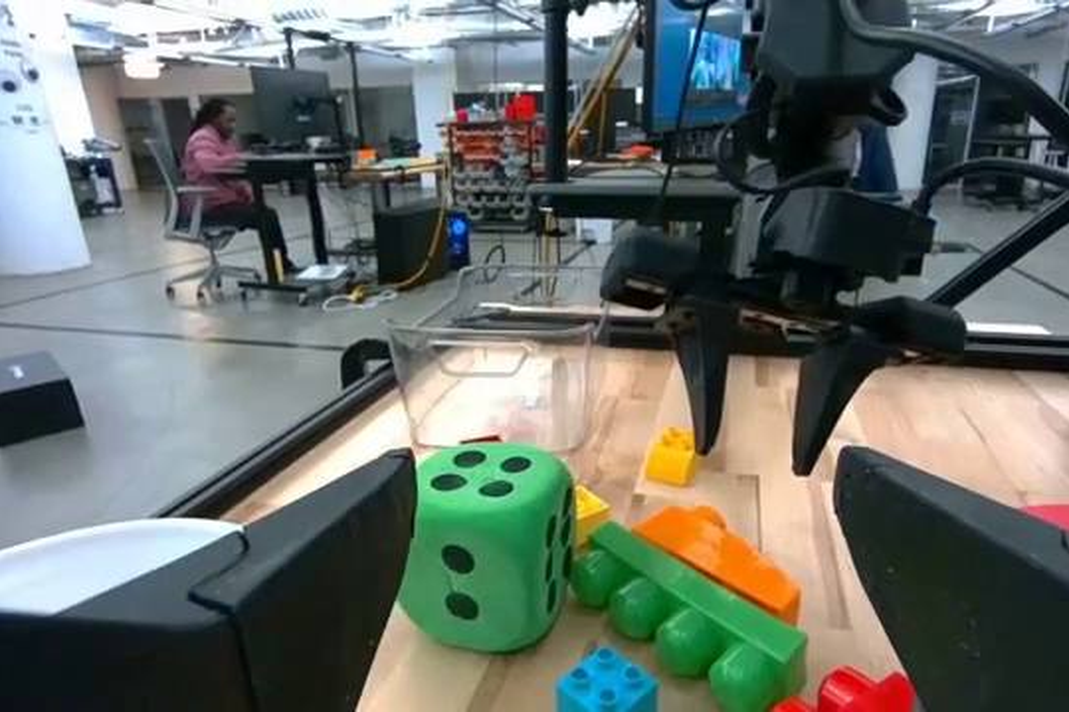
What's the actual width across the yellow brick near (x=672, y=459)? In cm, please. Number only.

3.6

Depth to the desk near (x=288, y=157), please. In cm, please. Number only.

364.2

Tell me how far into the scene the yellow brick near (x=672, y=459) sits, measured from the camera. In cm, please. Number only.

47.4

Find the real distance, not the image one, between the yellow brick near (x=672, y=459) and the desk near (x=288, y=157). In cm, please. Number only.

380.6

